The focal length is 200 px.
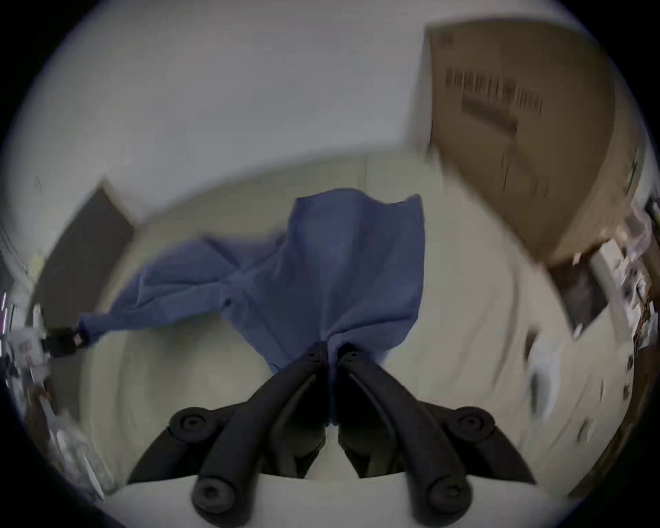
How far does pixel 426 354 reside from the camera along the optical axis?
0.19 metres

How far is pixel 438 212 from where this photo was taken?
31.6 centimetres

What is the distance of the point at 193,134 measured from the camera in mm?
501

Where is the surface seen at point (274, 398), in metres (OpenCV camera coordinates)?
(-0.020, 0.049, 0.058)

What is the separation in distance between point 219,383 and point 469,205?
52.5cm

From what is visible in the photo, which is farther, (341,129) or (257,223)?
(341,129)

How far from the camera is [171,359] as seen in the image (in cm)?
23.3

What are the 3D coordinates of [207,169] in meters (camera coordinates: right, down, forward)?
(-0.505, -0.390, 0.642)

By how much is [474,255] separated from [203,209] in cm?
64.8

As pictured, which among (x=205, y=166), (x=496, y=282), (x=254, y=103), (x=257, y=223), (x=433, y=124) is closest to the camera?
(x=496, y=282)

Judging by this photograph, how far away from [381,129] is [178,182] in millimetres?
878

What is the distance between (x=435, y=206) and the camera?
325 millimetres

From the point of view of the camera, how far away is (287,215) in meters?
0.37

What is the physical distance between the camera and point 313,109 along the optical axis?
50.5 cm

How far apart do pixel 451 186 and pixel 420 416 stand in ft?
1.48

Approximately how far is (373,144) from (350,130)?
129 millimetres

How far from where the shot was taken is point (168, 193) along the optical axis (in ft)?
2.26

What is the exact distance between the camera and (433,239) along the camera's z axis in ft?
0.93

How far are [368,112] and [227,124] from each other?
48.8 centimetres

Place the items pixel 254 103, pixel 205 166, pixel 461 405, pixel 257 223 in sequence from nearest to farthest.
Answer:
pixel 461 405, pixel 257 223, pixel 254 103, pixel 205 166

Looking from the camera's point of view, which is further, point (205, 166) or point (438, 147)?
point (205, 166)

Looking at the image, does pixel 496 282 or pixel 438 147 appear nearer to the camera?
pixel 496 282

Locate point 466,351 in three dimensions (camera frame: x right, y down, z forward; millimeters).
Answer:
(165, 105, 183)
